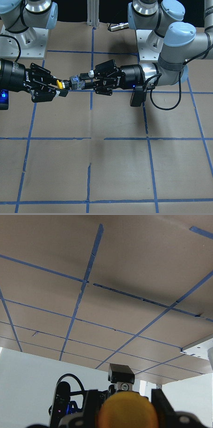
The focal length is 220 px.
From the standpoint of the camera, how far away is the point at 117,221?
371mm

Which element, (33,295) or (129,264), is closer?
(129,264)

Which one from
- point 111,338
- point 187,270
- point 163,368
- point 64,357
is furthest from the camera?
point 64,357

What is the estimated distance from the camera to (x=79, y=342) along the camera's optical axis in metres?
1.000

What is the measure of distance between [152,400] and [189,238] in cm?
32.0

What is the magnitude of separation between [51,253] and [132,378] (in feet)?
1.113

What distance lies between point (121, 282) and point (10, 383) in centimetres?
216.2

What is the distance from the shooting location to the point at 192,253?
404 millimetres

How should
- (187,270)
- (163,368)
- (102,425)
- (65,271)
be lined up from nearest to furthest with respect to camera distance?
1. (102,425)
2. (187,270)
3. (65,271)
4. (163,368)

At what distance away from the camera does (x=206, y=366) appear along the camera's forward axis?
0.982 metres

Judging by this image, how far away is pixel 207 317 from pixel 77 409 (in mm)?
442

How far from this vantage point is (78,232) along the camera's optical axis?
1.346ft

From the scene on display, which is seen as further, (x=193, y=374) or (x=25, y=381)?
(x=25, y=381)

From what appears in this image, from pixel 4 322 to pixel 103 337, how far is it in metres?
0.431

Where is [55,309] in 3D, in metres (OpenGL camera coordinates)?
(-0.171, 0.040, -0.728)

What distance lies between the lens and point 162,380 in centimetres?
137.7

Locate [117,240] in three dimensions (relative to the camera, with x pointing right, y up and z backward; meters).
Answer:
(0.021, 0.152, -0.409)

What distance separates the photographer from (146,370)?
124.2cm

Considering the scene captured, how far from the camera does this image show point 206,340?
27.75 inches

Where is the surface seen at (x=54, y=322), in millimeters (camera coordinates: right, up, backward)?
(-196, -3, -826)

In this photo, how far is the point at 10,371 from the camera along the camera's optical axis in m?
2.301

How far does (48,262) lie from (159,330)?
16.65 inches
